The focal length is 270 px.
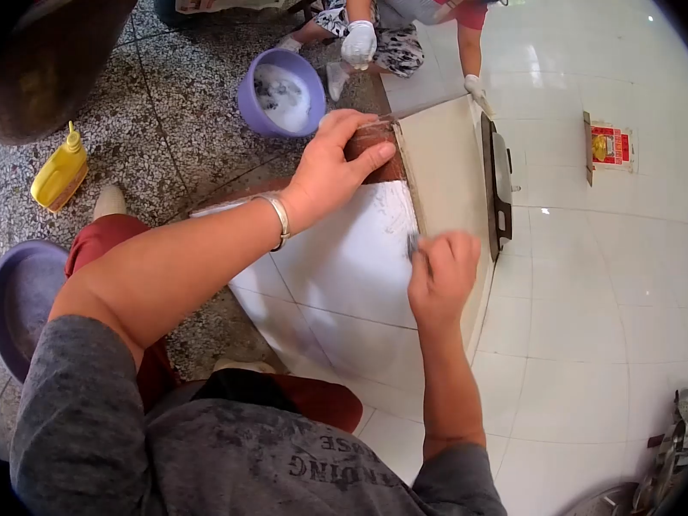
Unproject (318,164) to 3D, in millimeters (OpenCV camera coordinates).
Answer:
(-25, -90, 243)

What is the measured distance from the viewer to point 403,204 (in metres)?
0.29

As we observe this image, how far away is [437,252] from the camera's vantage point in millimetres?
261

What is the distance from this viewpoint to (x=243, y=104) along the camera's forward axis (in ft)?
2.35

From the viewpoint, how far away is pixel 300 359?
82.7cm

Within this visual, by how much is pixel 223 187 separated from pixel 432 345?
0.75m

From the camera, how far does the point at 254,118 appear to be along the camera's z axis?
0.75 m

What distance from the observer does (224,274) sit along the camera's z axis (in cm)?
20.4

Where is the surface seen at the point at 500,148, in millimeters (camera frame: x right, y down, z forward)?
(643, -451, 882)

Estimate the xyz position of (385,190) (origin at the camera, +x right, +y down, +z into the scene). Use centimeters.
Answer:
(4.8, -7.8, 29.6)

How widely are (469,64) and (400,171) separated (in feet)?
2.90

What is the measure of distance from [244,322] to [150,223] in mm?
454

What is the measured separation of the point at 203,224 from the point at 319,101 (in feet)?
2.97

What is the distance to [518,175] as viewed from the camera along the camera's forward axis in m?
1.35

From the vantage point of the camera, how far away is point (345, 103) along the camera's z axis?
1231 mm

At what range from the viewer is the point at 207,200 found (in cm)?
71.1

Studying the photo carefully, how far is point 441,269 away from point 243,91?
2.672 ft

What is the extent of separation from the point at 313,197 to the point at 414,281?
0.15 metres
